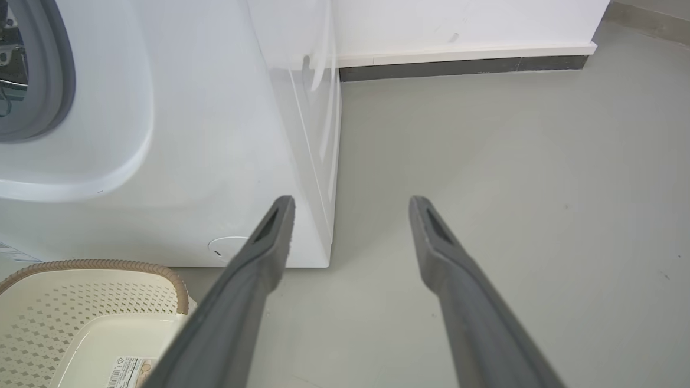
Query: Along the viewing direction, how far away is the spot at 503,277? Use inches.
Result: 18.3 in
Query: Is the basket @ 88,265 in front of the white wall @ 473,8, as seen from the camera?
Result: yes
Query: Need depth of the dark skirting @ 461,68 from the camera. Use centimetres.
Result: 79.7 cm
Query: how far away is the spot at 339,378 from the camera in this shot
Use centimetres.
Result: 40.3 cm
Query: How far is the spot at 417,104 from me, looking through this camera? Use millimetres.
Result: 756 mm
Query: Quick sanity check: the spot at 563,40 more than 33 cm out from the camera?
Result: yes
